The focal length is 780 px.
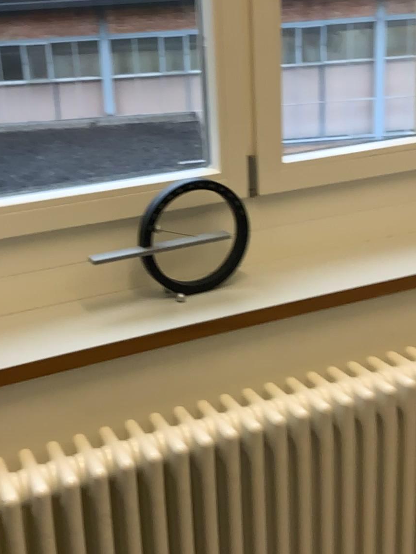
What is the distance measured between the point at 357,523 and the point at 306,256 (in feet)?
1.78

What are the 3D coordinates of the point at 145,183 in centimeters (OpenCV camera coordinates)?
(-12, -18, 151)

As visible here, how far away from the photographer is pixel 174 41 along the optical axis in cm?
354

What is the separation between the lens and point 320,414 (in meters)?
1.42

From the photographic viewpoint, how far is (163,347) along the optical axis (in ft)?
4.63

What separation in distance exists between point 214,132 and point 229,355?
44cm

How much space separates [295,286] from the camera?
1535 mm

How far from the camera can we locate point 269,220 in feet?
5.55

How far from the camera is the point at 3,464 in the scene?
1.26 metres

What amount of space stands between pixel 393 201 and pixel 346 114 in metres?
0.74

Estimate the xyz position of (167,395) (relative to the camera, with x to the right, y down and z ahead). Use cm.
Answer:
(-7, 21, 144)

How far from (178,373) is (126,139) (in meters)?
2.81

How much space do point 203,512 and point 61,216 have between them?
1.93 ft

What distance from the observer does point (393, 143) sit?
178cm

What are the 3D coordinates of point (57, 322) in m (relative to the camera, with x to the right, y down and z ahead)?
(-0.28, 0.08, 1.45)

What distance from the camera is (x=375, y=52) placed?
223 cm

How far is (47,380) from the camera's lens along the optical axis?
133cm
